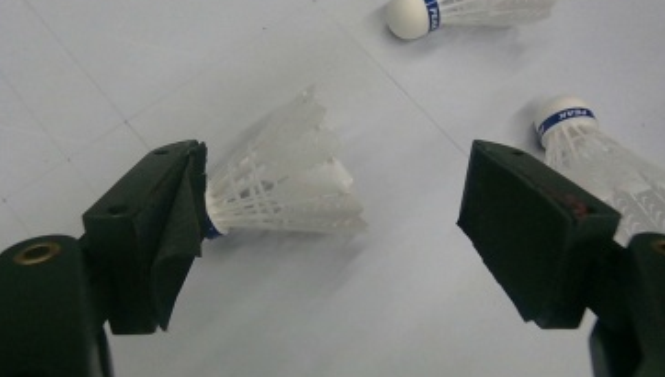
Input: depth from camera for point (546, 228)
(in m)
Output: 0.08 metres
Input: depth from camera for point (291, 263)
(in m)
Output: 0.18 metres
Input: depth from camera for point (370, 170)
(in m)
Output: 0.20 metres
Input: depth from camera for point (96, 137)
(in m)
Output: 0.18 metres
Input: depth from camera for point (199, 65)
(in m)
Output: 0.20 metres
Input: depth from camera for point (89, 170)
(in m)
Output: 0.18 metres
